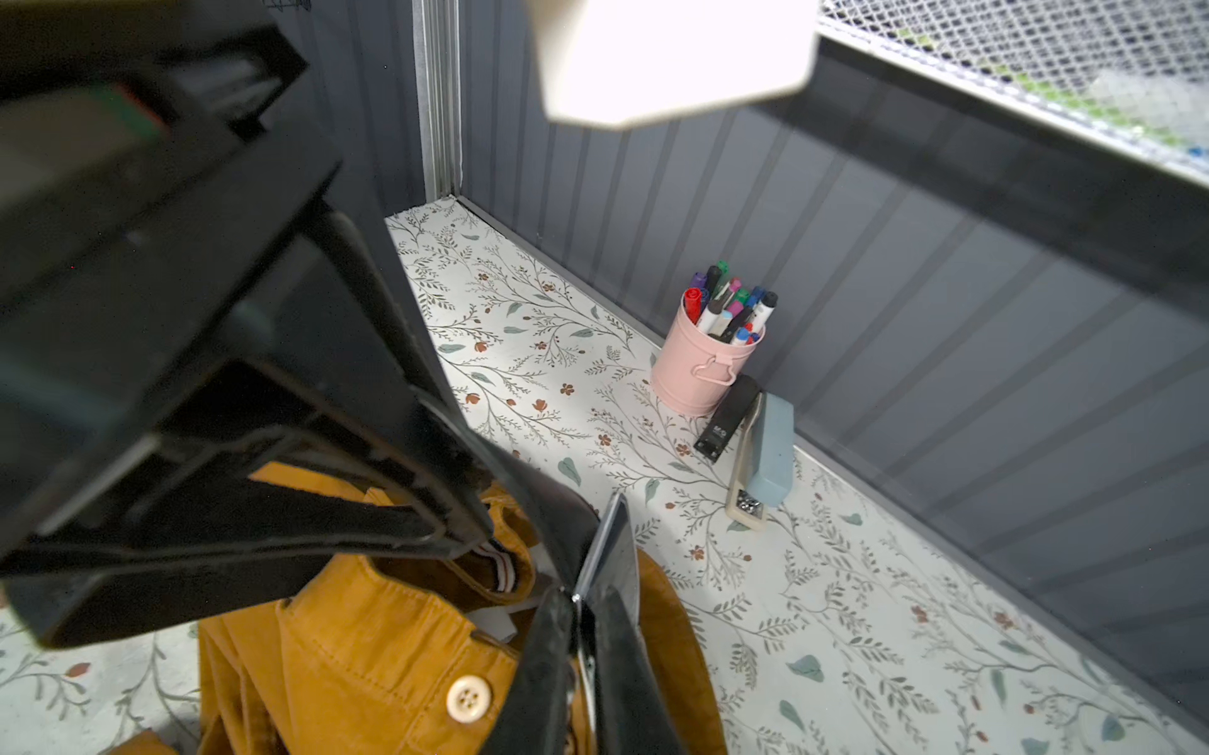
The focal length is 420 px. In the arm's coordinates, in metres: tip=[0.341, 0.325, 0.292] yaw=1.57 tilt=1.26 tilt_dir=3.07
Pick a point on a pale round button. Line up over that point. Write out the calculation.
Pale round button: at (476, 701)
Going straight down, the gripper lands at: (503, 752)
Error right in the picture: about -0.023 m
Error up in the picture: about -0.004 m
Picture right, in the arm's axes = (cos(yaw), sin(yaw)) = (cos(1.57), sin(1.57)) = (0.001, 1.000)
Picture up, in the arm's axes = (-sin(yaw), cos(yaw)) = (-1.000, 0.001)
Move = error right * picture right + error up * picture up = -0.023 * (0.001, 1.000) + (-0.004) * (-1.000, 0.001) = (0.004, -0.023) m
Target = tip + move = (0.341, 0.325) + (0.004, -0.023) = (0.345, 0.302) m
Distance to move = sqrt(0.004^2 + (-0.023)^2) = 0.023 m
Lined up already (within 0.02 m)? 0.023 >= 0.02, so no
